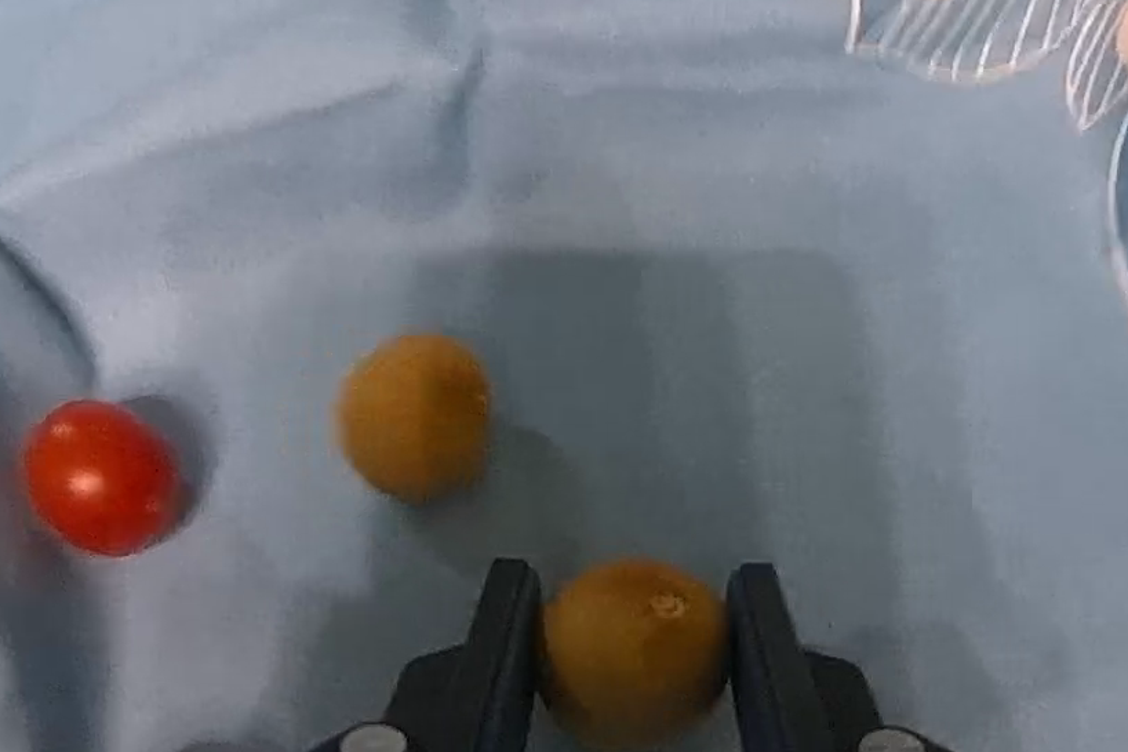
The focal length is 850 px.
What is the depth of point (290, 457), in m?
0.128
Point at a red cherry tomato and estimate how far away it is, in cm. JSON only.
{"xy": [101, 479], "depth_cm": 10.5}
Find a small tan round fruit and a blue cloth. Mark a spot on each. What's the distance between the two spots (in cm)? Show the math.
Small tan round fruit: at (637, 635), depth ≈ 9.8 cm
Blue cloth: at (905, 144), depth ≈ 16.2 cm
Difference across the image ≈ 9.5 cm
Depth difference = 16.2 − 9.8 = 6.4 cm
Distance = √(difference across the image² + depth difference²) = √(9.5² + 6.4²) = 11.5 cm
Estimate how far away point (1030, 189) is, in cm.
16.4
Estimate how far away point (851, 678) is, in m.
0.093
